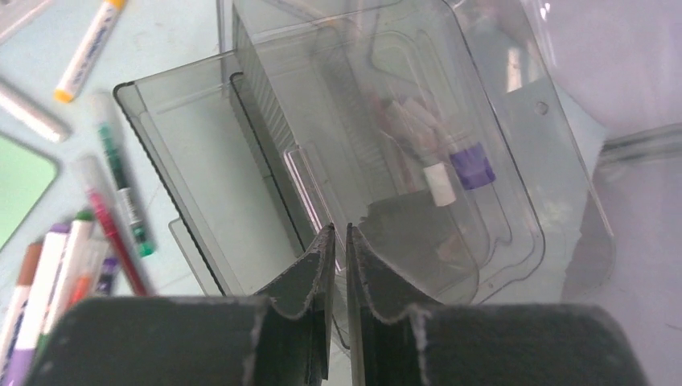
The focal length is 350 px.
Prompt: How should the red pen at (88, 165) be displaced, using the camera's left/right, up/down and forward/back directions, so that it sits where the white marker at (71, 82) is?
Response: left 1.0 cm / up 6.6 cm / back 0.5 cm

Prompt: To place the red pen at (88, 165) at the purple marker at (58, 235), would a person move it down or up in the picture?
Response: down

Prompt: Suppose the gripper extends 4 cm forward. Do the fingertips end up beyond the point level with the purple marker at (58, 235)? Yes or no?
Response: no

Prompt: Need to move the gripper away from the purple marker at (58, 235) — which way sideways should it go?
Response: right

